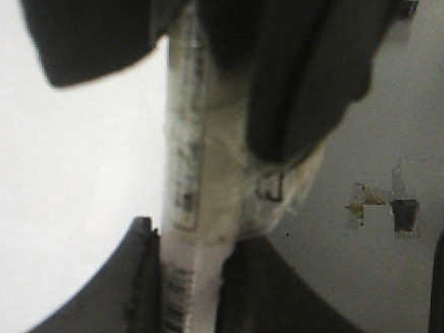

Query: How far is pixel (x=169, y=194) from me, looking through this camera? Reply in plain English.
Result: Approximately 3.4 inches.
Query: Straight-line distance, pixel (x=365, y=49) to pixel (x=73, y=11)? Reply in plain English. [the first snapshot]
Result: Roughly 1.7 inches in a straight line.
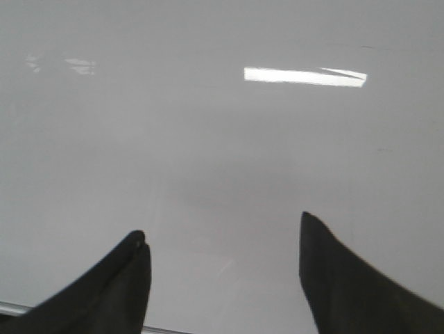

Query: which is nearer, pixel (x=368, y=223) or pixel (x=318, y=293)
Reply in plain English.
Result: Pixel (x=318, y=293) is nearer.
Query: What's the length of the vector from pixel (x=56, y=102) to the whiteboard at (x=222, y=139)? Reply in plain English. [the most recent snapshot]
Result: Straight line: 7.7 inches.
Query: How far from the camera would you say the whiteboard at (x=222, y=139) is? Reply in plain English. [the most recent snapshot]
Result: About 14.7 inches from the camera.
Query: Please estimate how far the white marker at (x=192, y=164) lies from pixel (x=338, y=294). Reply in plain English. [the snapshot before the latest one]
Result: About 40.1 inches, straight-line.
